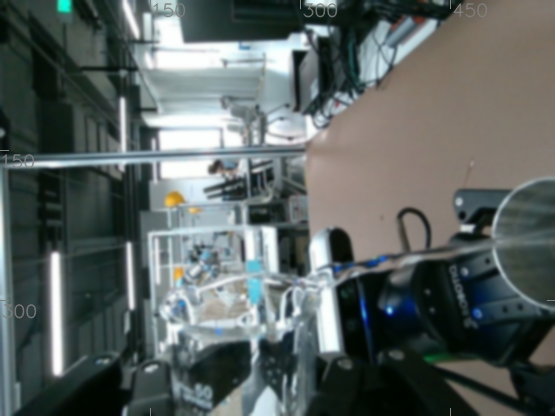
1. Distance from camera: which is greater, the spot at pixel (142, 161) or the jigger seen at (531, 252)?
the spot at pixel (142, 161)
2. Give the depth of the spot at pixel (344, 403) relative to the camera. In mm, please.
91 millimeters
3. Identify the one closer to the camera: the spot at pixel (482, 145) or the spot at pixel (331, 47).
the spot at pixel (482, 145)
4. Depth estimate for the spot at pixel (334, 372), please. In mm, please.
105 millimeters
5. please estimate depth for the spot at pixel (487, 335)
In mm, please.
210 millimeters
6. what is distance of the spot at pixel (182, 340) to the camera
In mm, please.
102 millimeters
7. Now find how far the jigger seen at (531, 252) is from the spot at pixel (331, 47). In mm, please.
947 millimeters
